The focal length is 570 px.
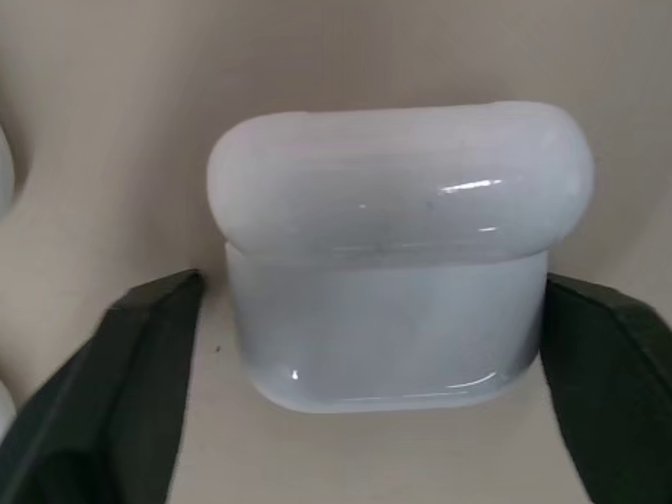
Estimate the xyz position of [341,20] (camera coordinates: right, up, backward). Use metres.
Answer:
(0.001, 0.035, -0.085)

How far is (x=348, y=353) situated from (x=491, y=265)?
0.024m

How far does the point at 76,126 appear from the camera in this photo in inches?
3.43

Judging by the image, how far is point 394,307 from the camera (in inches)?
3.23

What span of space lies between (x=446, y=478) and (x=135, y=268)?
2.47 inches

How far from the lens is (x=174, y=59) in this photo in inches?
3.37

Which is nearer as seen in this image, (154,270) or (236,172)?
(236,172)

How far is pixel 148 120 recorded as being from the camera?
0.088 metres

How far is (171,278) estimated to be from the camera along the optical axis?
9.2 centimetres

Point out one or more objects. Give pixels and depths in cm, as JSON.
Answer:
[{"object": "closed white case", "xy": [399, 259], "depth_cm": 7.7}]

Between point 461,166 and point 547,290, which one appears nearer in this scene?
point 461,166

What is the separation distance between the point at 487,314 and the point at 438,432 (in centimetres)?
2.5

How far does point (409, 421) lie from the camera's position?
96 mm

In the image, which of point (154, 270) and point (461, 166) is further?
point (154, 270)

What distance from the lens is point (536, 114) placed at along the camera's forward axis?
76mm

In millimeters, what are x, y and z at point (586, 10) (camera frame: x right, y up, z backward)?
(38, 37, -88)

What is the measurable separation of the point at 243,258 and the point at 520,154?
40 millimetres

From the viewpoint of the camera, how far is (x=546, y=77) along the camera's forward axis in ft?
0.293
